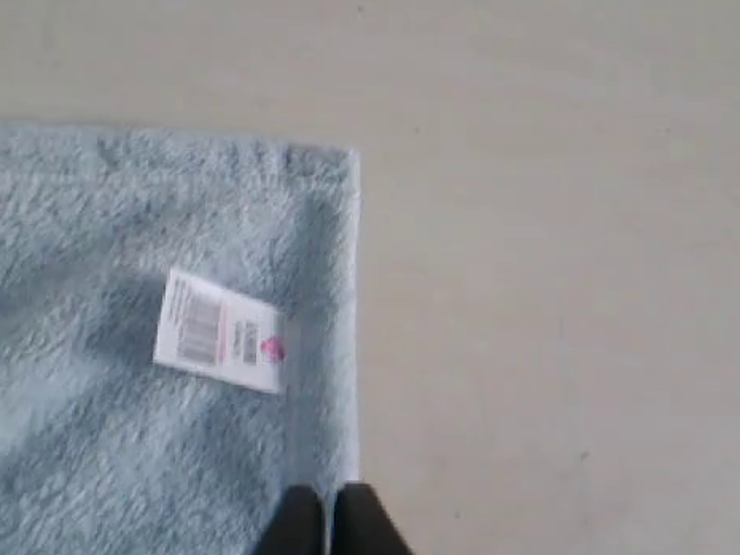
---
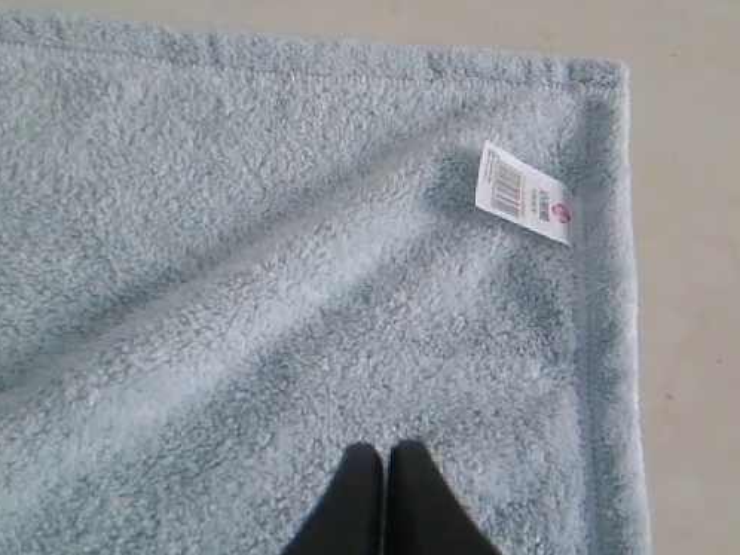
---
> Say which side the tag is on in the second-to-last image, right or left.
left
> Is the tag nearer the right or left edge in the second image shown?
right
